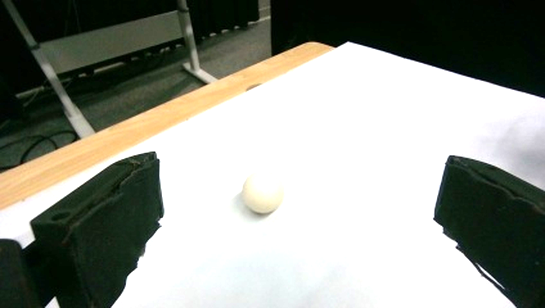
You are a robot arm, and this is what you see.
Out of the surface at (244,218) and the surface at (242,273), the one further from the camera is the surface at (244,218).
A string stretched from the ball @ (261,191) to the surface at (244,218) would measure 0.037 m.
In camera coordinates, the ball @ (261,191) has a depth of 0.250 m.
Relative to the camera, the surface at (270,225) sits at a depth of 0.261 m.
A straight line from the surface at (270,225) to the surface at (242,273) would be 0.052 m long.
